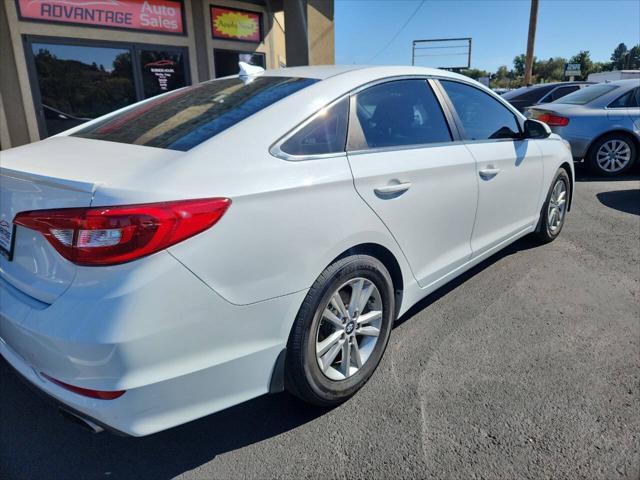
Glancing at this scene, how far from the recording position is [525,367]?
2740 millimetres

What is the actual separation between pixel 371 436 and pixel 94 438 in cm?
131

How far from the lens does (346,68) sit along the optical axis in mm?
2738

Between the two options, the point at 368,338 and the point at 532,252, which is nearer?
the point at 368,338

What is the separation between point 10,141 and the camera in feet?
25.3

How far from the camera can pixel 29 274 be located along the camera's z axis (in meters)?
1.88

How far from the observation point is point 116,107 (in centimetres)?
907

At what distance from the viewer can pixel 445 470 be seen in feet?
6.66

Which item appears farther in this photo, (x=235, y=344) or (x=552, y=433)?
(x=552, y=433)

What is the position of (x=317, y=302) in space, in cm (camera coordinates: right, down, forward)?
(-1, 28, 211)

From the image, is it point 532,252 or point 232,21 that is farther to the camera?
point 232,21

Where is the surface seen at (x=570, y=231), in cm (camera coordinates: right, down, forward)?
(273, -9, 514)

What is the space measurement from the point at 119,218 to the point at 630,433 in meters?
2.44

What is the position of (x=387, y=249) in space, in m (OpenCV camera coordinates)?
(0.35, 0.05, 2.48)

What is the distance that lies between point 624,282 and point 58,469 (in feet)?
13.5

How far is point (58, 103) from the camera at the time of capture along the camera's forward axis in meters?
8.20

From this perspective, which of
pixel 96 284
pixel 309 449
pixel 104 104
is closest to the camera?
pixel 96 284

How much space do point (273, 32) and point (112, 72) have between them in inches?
189

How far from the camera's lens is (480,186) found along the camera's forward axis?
10.5 ft

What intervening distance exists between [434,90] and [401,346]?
65.5 inches

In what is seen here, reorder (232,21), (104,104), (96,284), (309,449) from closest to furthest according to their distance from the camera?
(96,284)
(309,449)
(104,104)
(232,21)

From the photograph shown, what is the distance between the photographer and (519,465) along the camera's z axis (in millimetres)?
2047

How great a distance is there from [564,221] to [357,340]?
3.88 m
